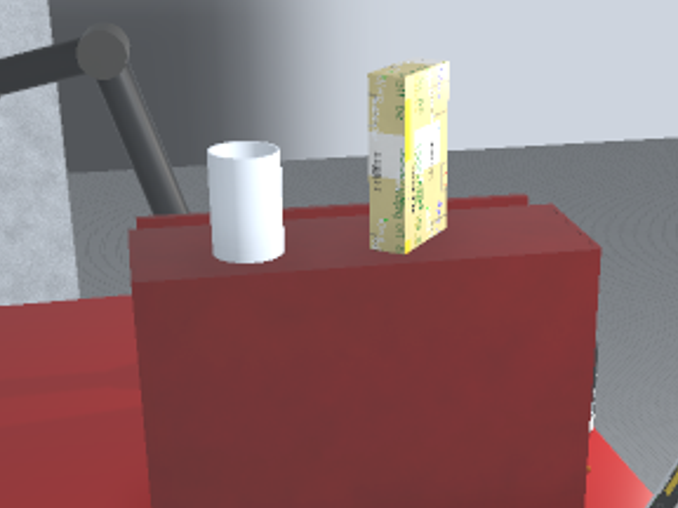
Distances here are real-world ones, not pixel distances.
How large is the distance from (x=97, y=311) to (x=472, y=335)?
845 mm

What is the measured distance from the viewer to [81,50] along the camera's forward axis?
1.523 m

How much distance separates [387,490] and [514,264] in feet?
0.895

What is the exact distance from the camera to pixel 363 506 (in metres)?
1.277

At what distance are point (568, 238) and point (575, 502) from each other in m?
0.295

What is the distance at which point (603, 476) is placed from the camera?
140.0cm

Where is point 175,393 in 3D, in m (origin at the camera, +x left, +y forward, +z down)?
(0.156, 1.201, 0.135)

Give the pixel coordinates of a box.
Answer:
(408, 154)

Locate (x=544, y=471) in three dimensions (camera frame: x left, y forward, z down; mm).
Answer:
(-220, 1302, 233)

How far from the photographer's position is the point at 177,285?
1166mm

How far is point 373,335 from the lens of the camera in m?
1.216

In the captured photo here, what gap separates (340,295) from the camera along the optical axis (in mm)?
1196

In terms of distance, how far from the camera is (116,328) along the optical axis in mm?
1855

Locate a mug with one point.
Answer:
(246, 201)

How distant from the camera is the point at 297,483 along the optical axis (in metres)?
1.255
